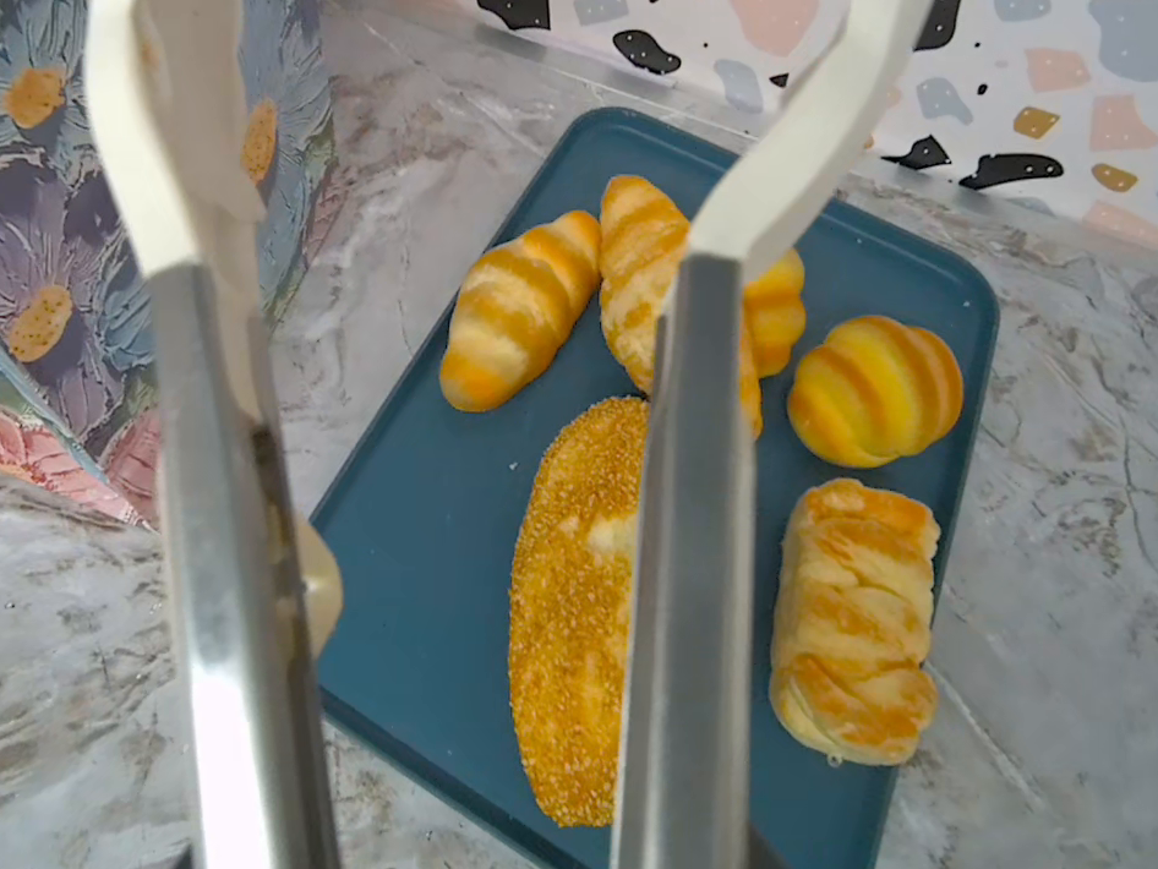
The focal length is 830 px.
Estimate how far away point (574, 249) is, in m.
0.44
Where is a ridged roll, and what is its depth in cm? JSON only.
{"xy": [875, 388], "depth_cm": 39.5}
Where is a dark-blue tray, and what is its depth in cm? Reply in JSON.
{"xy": [425, 517], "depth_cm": 39.4}
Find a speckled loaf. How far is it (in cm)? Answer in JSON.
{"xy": [572, 606], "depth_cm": 32.5}
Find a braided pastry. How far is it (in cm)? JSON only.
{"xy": [851, 618], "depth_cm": 33.7}
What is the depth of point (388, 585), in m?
0.38
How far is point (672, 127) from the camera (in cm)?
52.4
